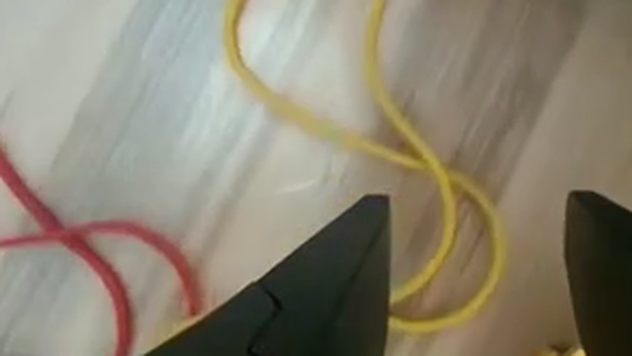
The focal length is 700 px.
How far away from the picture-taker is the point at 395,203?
148mm

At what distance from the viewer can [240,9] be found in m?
0.151

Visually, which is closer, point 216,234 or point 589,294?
point 589,294

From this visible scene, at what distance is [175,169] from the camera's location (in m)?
0.153

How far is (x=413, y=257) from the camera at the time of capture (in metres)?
0.148

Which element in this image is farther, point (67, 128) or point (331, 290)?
point (67, 128)

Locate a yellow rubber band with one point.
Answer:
(365, 117)

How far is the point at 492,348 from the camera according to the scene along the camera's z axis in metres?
0.147

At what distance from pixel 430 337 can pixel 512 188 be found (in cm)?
3.5

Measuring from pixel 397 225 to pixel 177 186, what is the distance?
4.7 centimetres

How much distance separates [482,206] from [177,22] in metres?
0.075

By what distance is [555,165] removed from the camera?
14.5 cm

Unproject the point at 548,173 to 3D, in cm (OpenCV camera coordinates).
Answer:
(5.0, -0.1, 14.5)

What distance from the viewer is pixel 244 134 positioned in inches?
5.95

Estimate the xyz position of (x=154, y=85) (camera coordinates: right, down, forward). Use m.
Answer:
(-0.034, -0.020, 0.153)

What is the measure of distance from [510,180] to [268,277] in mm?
82

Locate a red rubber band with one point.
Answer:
(20, 225)

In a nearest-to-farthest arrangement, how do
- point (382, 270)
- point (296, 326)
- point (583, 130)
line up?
point (296, 326)
point (382, 270)
point (583, 130)

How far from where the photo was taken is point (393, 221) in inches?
5.84
